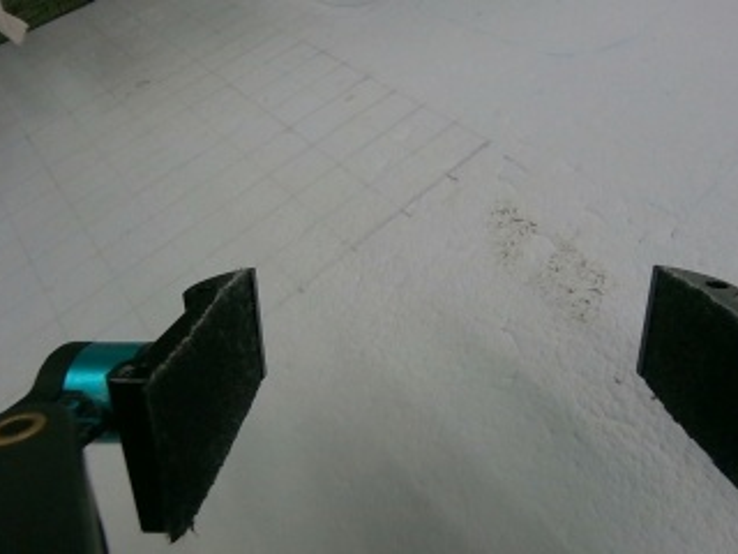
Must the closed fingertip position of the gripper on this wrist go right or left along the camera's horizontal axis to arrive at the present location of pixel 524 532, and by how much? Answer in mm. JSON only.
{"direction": "right", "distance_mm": 22}

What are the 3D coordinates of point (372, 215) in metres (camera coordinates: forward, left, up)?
(0.188, -0.002, 0.023)

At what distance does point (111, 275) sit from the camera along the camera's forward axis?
19.8 cm

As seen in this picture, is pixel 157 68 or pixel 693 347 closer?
pixel 693 347

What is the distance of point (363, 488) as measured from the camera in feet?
0.43

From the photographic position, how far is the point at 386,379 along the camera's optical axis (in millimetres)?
148

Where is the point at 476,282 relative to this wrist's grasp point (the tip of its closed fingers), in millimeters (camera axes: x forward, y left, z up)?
(49, -19, 5)

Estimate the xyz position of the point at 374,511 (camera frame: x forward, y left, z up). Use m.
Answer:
(0.127, -0.002, -0.059)

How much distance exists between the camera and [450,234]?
0.17 meters

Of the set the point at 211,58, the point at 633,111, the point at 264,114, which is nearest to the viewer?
the point at 633,111

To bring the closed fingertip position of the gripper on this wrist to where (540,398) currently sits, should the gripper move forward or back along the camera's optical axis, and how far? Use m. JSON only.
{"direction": "forward", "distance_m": 0.023}

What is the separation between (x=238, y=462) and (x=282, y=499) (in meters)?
0.02

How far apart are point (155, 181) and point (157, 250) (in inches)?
1.72

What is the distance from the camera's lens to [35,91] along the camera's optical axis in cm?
30.4

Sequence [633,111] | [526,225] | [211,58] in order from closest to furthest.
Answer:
1. [526,225]
2. [633,111]
3. [211,58]

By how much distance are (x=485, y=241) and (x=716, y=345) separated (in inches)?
3.89

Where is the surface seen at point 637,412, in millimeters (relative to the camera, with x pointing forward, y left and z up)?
(127, -70, -35)

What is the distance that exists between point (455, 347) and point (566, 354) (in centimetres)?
3.2

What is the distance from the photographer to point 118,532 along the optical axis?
0.454 feet

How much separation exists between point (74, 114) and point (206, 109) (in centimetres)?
8.2

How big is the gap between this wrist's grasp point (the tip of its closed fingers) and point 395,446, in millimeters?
47

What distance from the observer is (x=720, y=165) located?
16.7 centimetres

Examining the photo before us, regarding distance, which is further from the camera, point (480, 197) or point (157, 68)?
point (157, 68)

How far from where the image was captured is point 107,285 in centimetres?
19.6

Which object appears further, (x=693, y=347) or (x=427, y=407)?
(x=427, y=407)

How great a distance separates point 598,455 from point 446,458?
0.04 meters

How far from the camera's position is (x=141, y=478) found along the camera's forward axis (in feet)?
0.22
